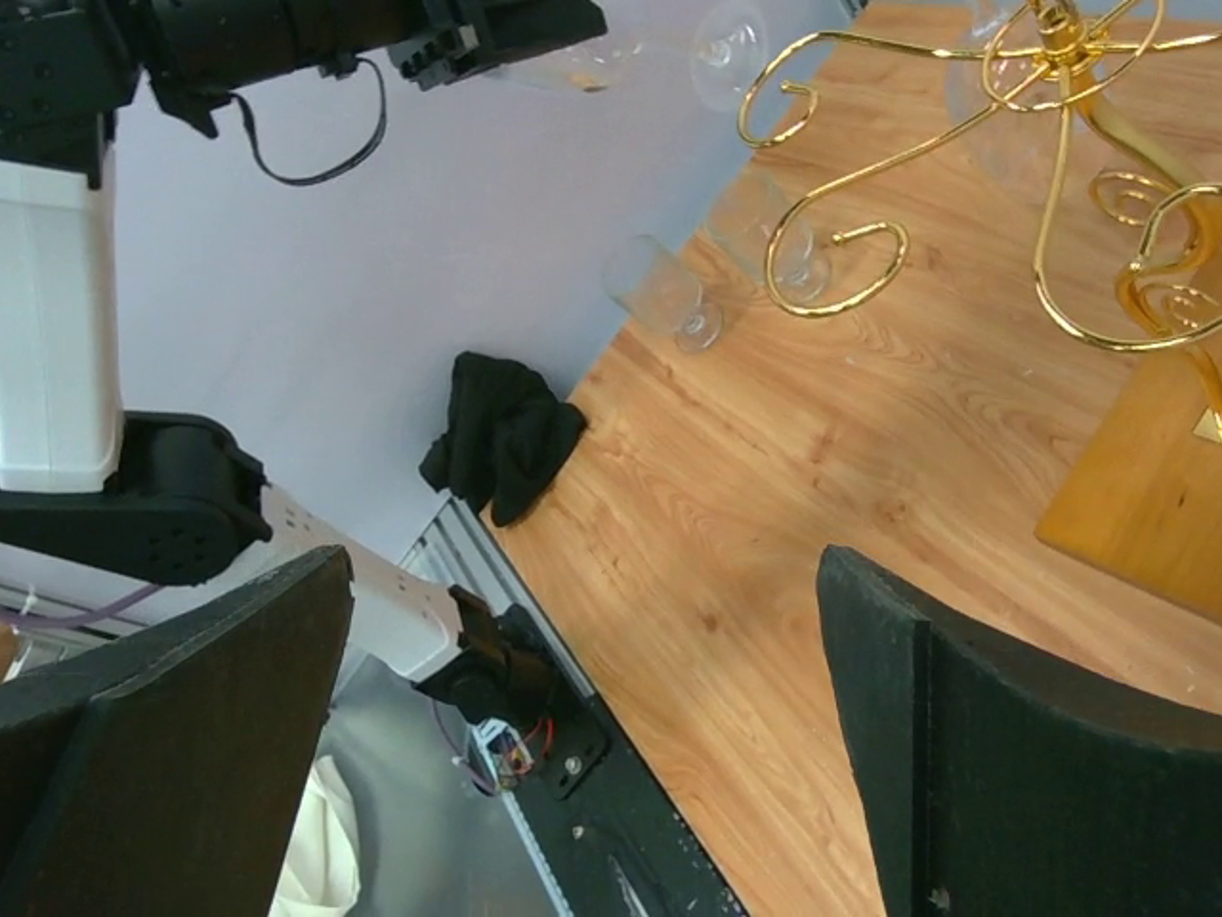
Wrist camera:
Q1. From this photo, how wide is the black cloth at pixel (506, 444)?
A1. Best guess: 13.5cm.

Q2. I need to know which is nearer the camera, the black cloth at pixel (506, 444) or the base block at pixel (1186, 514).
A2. The base block is closer to the camera.

